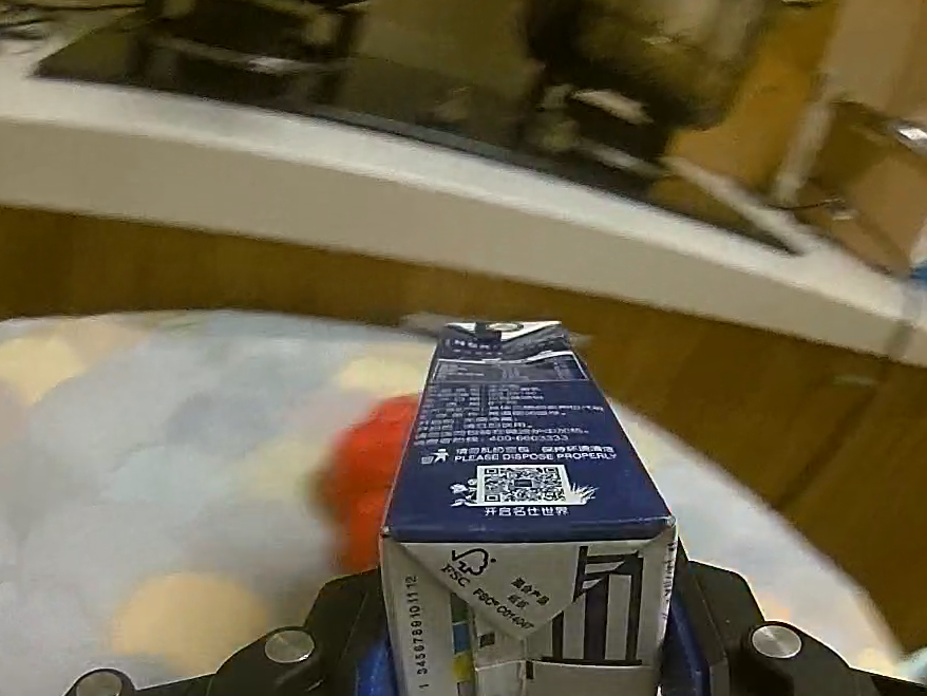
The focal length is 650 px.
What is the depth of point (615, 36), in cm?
60.2
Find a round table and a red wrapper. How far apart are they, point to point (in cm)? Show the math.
Round table: at (7, 561), depth ≈ 17.1 cm
Red wrapper: at (367, 475), depth ≈ 25.0 cm
Gap in the image plane ≈ 12.9 cm
Depth gap = 25.0 − 17.1 = 7.9 cm
Straight-line distance = √(gap in the image plane² + depth gap²) = √(12.9² + 7.9²) = 15.1 cm
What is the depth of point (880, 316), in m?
0.641
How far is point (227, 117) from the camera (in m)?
0.334
